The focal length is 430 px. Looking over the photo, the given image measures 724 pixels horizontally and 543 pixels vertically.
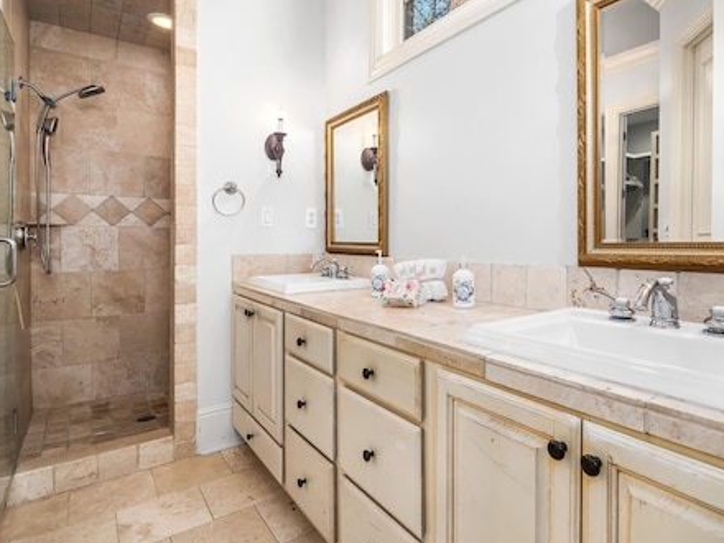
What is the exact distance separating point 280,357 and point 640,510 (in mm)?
1411

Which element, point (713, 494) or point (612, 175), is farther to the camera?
point (612, 175)

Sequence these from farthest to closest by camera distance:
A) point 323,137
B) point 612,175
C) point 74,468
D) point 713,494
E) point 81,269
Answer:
1. point 81,269
2. point 323,137
3. point 74,468
4. point 612,175
5. point 713,494

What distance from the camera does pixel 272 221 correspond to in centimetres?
258

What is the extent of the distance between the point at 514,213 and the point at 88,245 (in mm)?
2952

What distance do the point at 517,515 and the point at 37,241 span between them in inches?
129

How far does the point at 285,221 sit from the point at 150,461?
4.53 feet

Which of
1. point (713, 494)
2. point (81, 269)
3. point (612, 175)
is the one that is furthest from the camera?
point (81, 269)

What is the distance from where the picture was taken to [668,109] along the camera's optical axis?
3.43 ft

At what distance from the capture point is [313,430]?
1571 millimetres

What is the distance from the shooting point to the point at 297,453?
1.71 metres

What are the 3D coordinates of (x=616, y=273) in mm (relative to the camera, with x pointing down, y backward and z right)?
(7, -1183, 760)

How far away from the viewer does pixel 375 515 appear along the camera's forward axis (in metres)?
1.23

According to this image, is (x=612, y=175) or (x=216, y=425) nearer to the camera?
(x=612, y=175)

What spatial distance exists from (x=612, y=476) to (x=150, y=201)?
3462 millimetres

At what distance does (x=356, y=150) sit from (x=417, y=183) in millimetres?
545

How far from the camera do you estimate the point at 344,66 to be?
2499 millimetres

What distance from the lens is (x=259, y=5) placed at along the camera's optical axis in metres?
2.47

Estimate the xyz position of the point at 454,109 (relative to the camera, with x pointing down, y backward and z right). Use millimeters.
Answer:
(-685, -1732, 399)

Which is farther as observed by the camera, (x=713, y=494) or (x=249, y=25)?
(x=249, y=25)

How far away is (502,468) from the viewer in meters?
0.84

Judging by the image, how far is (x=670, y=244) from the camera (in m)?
1.05

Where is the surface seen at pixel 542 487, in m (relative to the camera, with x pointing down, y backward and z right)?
(0.39, -0.76, 0.33)
